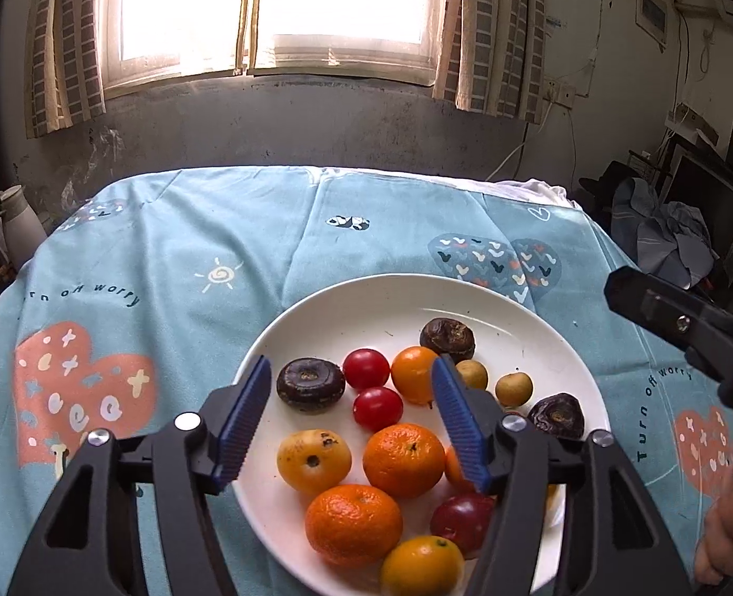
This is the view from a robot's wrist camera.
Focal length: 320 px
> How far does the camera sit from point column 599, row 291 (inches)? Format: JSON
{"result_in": 12.4}
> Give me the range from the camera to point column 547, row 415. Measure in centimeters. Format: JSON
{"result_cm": 18.6}
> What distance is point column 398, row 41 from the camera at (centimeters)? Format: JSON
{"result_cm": 71.2}
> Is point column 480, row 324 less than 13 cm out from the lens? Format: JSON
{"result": false}
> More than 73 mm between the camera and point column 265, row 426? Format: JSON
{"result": true}
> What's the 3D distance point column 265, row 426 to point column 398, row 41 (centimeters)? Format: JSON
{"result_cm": 98.4}
